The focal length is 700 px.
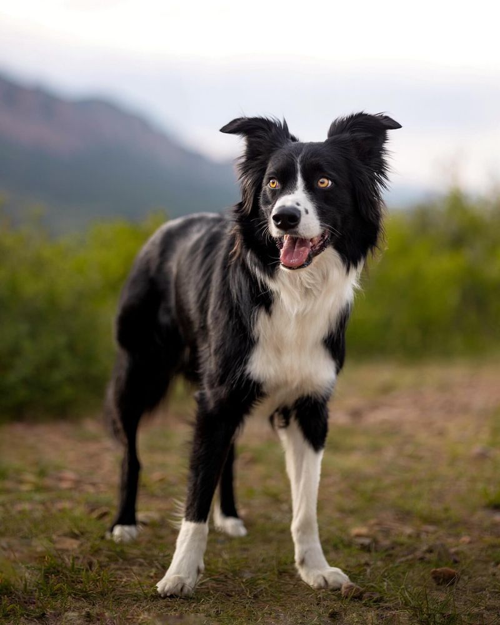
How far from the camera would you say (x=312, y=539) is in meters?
3.44

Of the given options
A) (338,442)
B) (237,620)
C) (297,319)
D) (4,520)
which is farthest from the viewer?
(338,442)

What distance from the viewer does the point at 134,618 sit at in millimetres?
2826

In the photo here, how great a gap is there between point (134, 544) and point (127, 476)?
1.44 feet

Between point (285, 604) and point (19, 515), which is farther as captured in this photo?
point (19, 515)

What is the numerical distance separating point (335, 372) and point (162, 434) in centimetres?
359

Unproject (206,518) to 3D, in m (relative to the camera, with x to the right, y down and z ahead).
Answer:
(-0.21, 0.97, 3.30)

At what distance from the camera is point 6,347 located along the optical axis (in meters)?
6.78

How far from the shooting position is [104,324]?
7.53 metres

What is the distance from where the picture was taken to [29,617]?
2836mm

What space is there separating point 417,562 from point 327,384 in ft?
3.51

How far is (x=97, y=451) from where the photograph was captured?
6.02 m

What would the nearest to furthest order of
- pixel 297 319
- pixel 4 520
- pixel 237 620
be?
1. pixel 237 620
2. pixel 297 319
3. pixel 4 520

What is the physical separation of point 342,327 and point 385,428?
12.4 feet

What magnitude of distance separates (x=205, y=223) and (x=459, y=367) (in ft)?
21.0

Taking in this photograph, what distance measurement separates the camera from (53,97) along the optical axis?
45.9 metres

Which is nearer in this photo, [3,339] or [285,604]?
[285,604]

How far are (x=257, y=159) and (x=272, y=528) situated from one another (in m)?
2.17

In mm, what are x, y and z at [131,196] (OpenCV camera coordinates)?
(-5828, -5705, 34406)

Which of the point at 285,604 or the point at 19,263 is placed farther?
the point at 19,263

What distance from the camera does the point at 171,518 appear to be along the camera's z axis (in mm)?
4324

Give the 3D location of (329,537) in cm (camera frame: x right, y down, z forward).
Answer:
(45, 128, 398)

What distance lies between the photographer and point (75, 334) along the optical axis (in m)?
7.21
